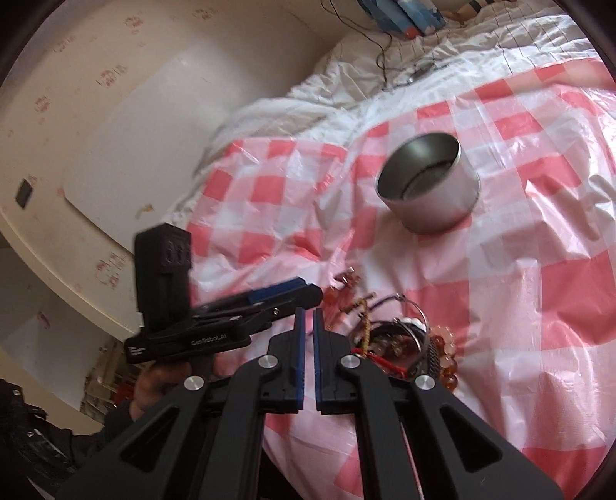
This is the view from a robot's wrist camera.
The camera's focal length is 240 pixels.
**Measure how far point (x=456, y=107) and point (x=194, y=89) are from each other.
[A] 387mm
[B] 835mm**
B

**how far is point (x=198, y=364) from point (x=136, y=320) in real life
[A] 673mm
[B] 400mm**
A

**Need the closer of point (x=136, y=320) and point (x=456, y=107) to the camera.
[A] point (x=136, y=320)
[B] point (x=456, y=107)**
B

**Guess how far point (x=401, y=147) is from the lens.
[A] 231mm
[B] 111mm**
A

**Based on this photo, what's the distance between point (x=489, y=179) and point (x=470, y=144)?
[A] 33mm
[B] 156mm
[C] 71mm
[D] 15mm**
C

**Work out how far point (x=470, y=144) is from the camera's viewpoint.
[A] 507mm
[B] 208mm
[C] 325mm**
B

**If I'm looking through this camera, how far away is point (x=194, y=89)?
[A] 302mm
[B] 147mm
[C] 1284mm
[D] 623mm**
D

